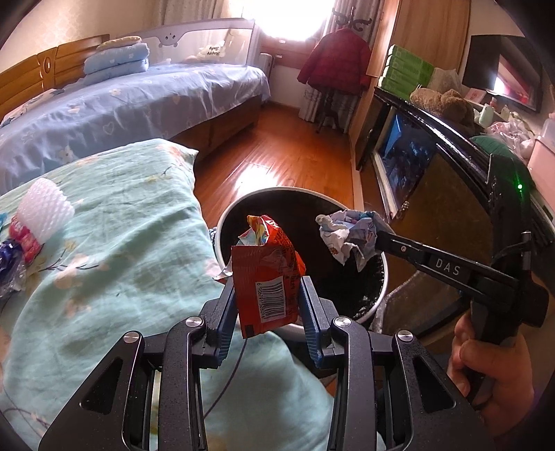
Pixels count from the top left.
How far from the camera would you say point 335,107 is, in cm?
The camera is 194.6 cm from point 335,107.
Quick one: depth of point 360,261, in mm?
Roughly 165 mm from the viewpoint.
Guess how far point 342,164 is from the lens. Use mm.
Depth: 1532 mm.
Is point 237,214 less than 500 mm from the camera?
yes
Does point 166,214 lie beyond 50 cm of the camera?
no
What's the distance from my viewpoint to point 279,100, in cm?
Around 220.3 cm.
